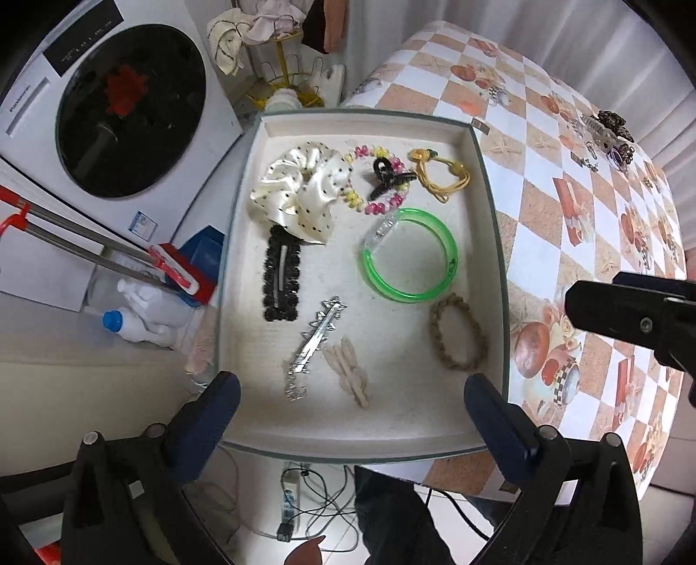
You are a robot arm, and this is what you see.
Please report the distance between the lens and the bench located at x=564, y=209. 23.1 cm
I want the one farther from the camera, pixel x=445, y=78 or the shallow white cardboard tray located at x=492, y=243. pixel x=445, y=78
What's the z-distance of pixel x=368, y=112 from the camera? 20.9 cm
Looking at this photo, is pixel x=343, y=401 or pixel x=462, y=97 farther from where the picture was taken? pixel x=462, y=97
Nearer to camera: pixel x=493, y=228, or pixel x=249, y=104? pixel x=493, y=228
Can you tell how far pixel x=325, y=187 is from the camera? 16.9 cm
If you stretched a string from the shallow white cardboard tray located at x=492, y=243 straight to pixel x=493, y=228, how long would it be? 1.2 cm
